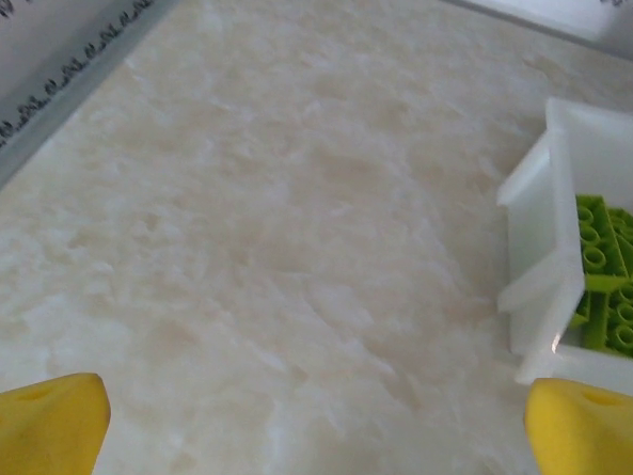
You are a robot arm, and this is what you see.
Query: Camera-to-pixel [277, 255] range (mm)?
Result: 291 mm.
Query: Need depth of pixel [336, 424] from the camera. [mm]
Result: 241 mm.
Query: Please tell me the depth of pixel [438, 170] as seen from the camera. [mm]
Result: 345 mm.
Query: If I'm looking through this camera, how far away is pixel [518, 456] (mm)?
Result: 242 mm.
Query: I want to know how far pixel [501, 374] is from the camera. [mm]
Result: 266 mm.
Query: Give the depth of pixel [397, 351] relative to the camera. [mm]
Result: 266 mm.
